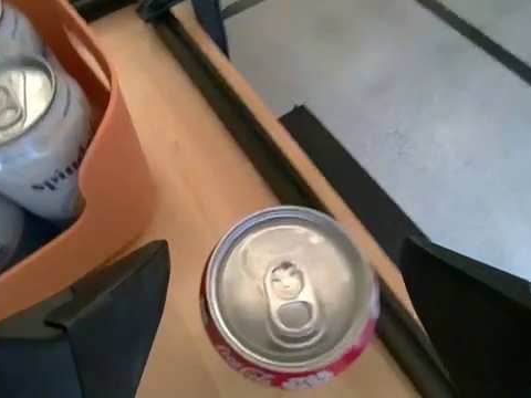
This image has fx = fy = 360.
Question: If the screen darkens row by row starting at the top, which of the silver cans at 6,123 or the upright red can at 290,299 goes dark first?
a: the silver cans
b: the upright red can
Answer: a

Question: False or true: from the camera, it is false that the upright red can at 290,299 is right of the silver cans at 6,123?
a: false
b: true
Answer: a

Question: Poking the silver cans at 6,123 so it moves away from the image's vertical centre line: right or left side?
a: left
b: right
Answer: b

